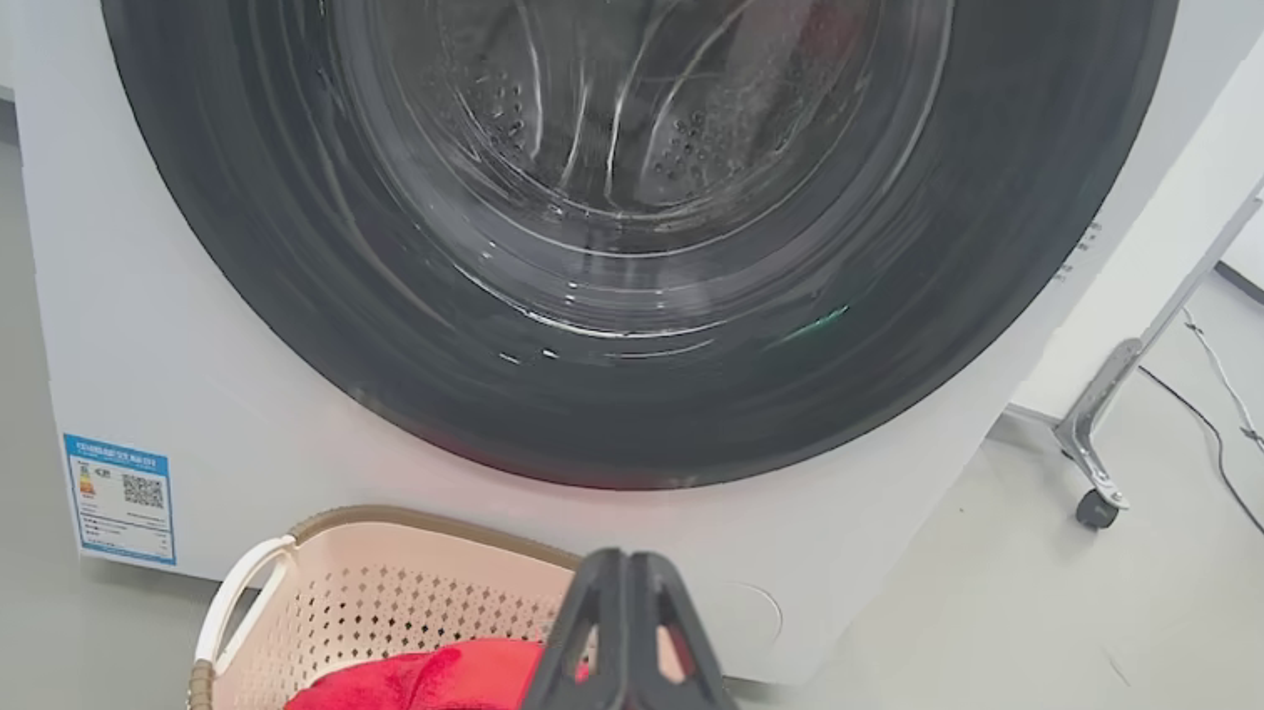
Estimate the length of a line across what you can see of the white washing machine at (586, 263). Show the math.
Physical span ≈ 52.7 cm
Edge pixels: (37, 263), (1064, 263)
Apparent span = 1064 - 37 = 1027 px
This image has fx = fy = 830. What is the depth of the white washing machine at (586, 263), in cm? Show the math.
Distance = focal length · physical span / apparent span = 830 · 52.7 / 1027 = 42.6 cm
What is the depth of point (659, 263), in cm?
47.1
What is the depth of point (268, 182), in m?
0.392
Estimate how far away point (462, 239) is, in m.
0.456
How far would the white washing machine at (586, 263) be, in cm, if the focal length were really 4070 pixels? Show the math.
Distance = focal length · physical span / apparent span = 4070 · 52.7 / 1027 = 208.9 cm
